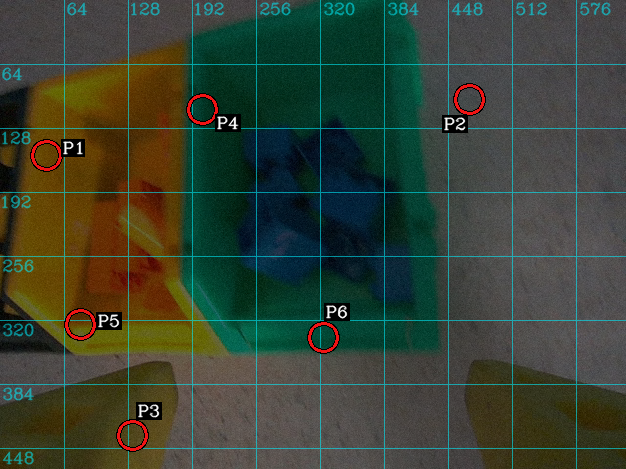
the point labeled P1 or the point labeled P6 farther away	the point labeled P1
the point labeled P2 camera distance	9 inches
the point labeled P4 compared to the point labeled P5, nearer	the point labeled P4
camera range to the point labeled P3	3 inches
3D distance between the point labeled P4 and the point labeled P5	6 inches
